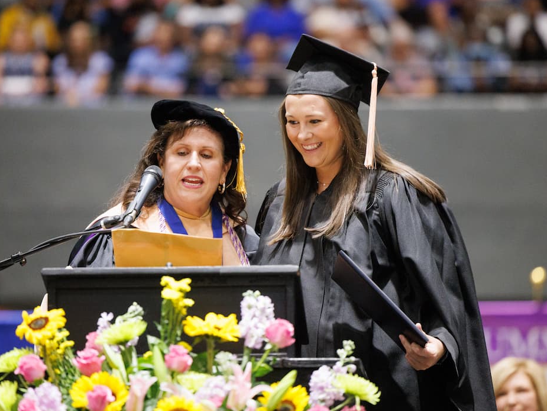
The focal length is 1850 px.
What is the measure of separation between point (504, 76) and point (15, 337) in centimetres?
466

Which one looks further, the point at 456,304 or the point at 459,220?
the point at 459,220

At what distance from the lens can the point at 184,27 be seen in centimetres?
1428

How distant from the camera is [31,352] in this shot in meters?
4.13

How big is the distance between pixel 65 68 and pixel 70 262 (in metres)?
8.16

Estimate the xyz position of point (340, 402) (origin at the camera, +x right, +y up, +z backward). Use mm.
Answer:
(152, -443, -4168)

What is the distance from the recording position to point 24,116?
13.3 m

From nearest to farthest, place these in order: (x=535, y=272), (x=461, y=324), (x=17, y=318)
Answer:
1. (x=461, y=324)
2. (x=17, y=318)
3. (x=535, y=272)

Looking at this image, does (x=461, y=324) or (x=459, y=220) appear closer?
(x=461, y=324)

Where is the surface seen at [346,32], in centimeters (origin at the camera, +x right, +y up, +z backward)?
(55, 129, -1387)

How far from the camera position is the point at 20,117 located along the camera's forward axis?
43.7 feet

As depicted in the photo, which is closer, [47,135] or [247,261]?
[247,261]

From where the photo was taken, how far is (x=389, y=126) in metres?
13.2

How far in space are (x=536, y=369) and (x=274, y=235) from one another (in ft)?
8.79

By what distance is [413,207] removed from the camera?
5.60 metres

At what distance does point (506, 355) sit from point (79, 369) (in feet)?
22.5

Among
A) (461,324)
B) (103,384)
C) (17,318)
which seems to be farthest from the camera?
(17,318)

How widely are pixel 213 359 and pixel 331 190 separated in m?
2.03

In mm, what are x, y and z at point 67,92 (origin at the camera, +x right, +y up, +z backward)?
(-1539, 847, -13809)

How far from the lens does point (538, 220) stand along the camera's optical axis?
43.3ft

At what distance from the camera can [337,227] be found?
5678 mm

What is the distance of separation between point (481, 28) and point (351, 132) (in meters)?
9.06

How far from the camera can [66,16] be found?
15.0 meters
